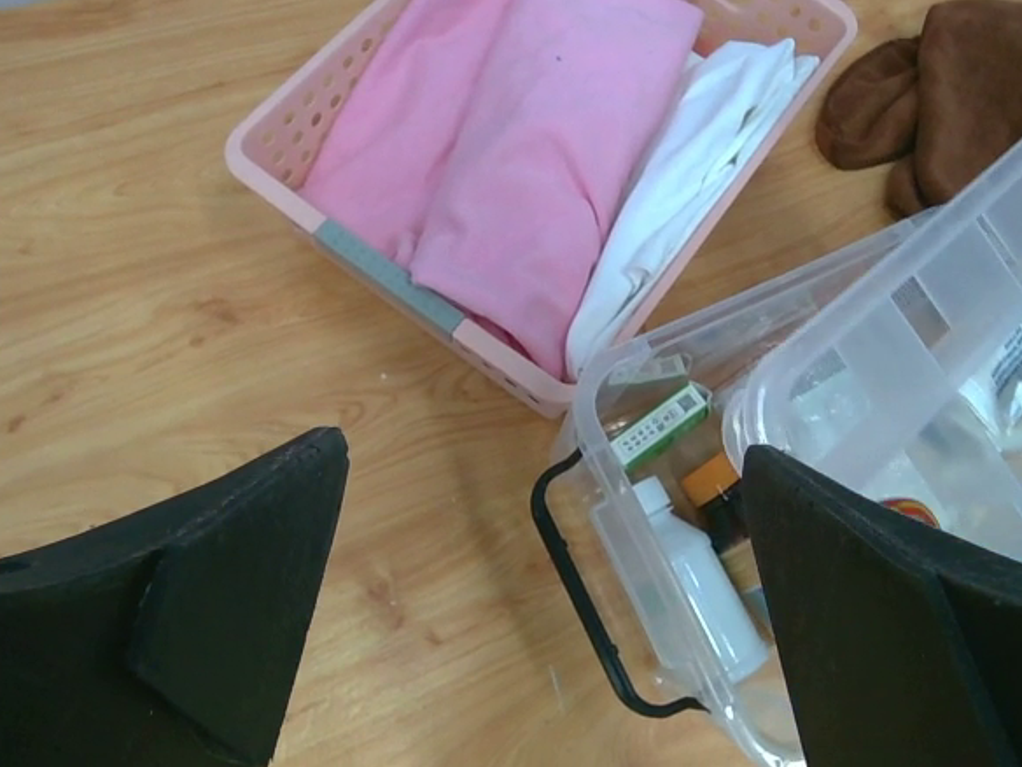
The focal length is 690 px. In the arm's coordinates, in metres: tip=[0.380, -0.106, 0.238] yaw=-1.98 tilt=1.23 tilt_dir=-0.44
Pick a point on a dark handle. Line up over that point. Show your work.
Dark handle: pixel (552, 536)
Going straight down, the gripper lands at: (505, 549)
Error right in the picture ≈ 0.018 m
Error up in the picture ≈ 0.000 m
Picture right, in the arm's axes = (cos(yaw), sin(yaw)) = (cos(-1.98), sin(-1.98)) = (-0.398, -0.917)
Picture up, in the arm's axes = (-sin(yaw), cos(yaw)) = (0.917, -0.398)
Move = error right * picture right + error up * picture up = 0.018 * (-0.398, -0.917) + 0.000 * (0.917, -0.398) = (-0.007, -0.017) m
Goal = tip + move = (0.380, -0.106) + (-0.007, -0.017) = (0.373, -0.123) m
Length of the move = sqrt((-0.007)^2 + (-0.017)^2) = 0.018 m
Lined up already (within 0.02 m)? 0.018 < 0.02, so yes
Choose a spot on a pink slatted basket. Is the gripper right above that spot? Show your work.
Pink slatted basket: pixel (272, 149)
Going straight down, the gripper lands at: (505, 549)
Error right in the picture ≈ -0.128 m
Error up in the picture ≈ 0.185 m
Picture right, in the arm's axes = (cos(yaw), sin(yaw)) = (cos(-1.98), sin(-1.98)) = (-0.398, -0.917)
Picture up, in the arm's axes = (-sin(yaw), cos(yaw)) = (0.917, -0.398)
Move = error right * picture right + error up * picture up = -0.128 * (-0.398, -0.917) + 0.185 * (0.917, -0.398) = (0.221, 0.044) m
Goal = tip + move = (0.380, -0.106) + (0.221, 0.044) = (0.601, -0.062) m
Length of the move = sqrt(0.221^2 + 0.044^2) = 0.225 m
Lined up (within 0.02 m)? 0.225 >= 0.02, so no
